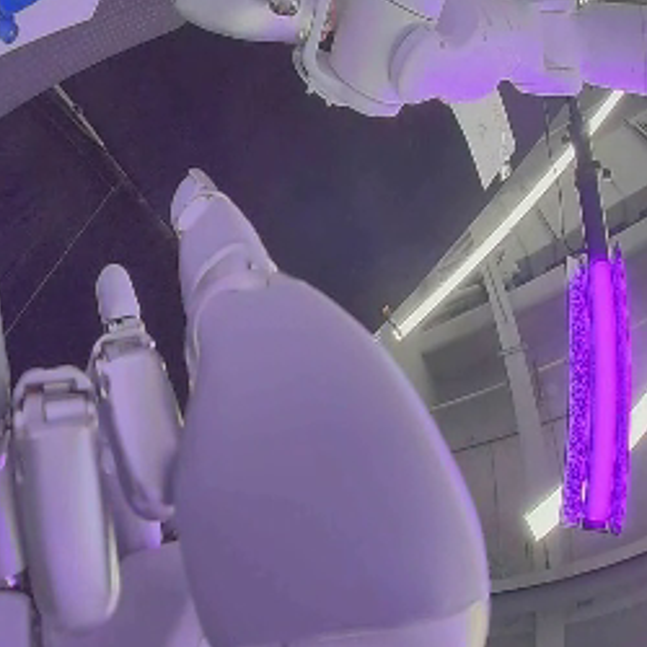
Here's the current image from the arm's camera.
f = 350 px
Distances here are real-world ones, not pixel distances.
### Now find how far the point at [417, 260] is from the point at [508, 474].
About 2.26 metres.

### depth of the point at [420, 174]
About 1.20 metres.

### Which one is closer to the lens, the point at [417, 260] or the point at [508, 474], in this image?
The point at [417, 260].

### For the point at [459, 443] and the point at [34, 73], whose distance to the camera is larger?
The point at [459, 443].

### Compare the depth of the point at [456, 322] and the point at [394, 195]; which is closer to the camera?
The point at [394, 195].

